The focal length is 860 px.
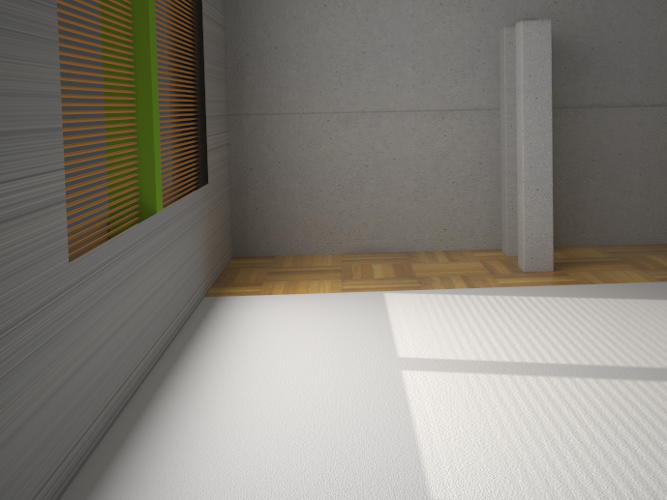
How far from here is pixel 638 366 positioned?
3652mm

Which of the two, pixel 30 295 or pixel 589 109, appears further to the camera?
pixel 589 109

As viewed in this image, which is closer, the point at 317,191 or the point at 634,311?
the point at 634,311

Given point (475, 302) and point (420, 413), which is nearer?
point (420, 413)

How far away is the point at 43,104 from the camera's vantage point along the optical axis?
2485mm

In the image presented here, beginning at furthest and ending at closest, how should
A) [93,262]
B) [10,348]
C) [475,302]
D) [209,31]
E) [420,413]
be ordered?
[209,31], [475,302], [420,413], [93,262], [10,348]

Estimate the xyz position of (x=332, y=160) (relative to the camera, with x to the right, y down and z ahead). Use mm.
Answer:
(-8, -689, 6534)

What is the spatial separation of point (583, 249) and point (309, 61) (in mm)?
2547

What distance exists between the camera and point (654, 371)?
3.57m

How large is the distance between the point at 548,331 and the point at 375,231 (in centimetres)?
255

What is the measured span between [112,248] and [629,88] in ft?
15.1

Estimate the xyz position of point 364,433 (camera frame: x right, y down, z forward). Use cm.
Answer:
(11, 63, 305)

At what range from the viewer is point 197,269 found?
5.08 meters

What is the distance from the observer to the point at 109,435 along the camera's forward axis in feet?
10.3

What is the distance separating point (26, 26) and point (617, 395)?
2.46 meters

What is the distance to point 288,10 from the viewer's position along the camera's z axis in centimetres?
635

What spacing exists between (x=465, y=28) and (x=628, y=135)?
1532 mm

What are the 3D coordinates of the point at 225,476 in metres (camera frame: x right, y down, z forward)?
(-0.33, 0.69, 2.76)

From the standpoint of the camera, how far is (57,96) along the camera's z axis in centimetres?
261

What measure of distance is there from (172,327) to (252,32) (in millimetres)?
2873

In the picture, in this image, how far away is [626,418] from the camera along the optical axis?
308 cm

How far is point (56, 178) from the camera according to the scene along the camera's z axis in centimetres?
261

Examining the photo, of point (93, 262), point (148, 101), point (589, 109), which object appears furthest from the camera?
point (589, 109)
